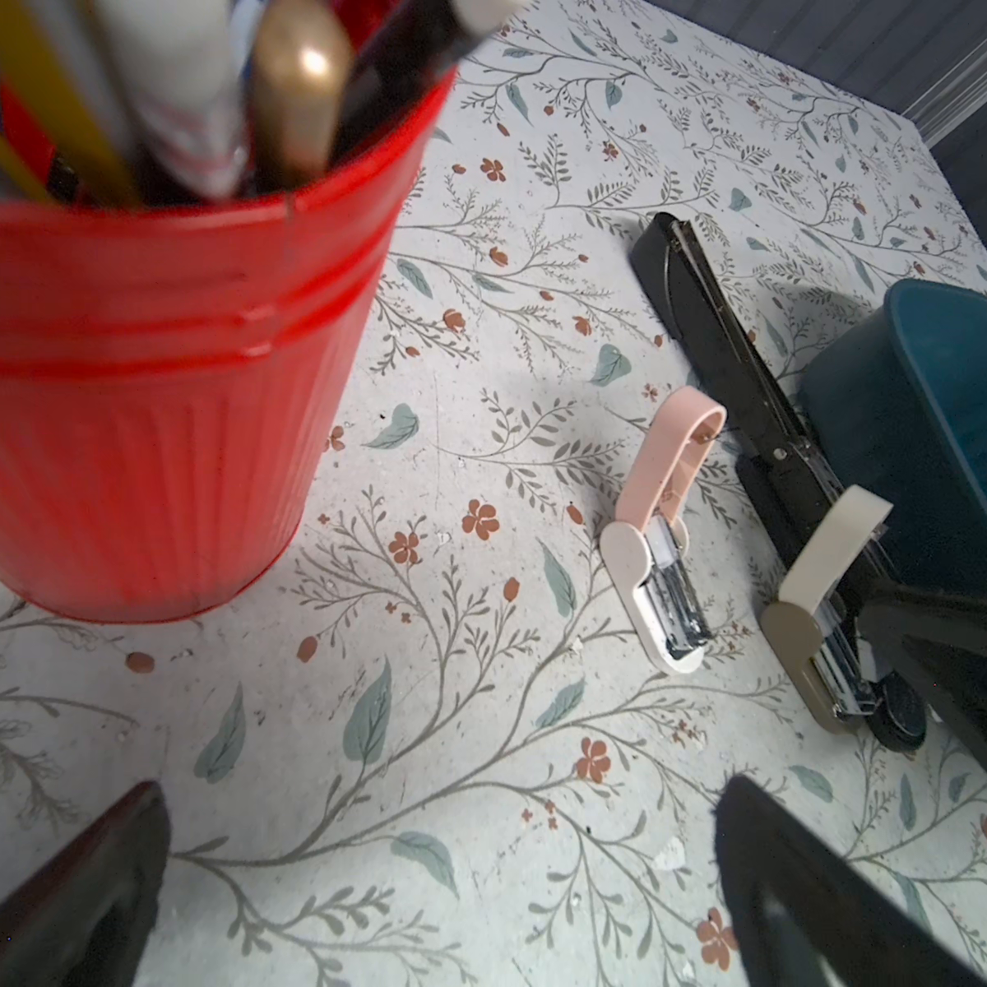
Prompt: How far do the fingertips need to slide left or right to match up with the red bucket at (81, 375)? No need to be exact.
Response: Left by 4 cm.

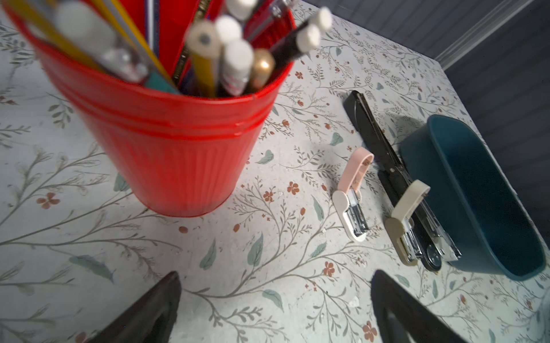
Prompt: How far do the fingertips need to slide left or right to match up with the red pencil cup at (176, 143)? No need to be exact.
Response: Left by 4 cm.

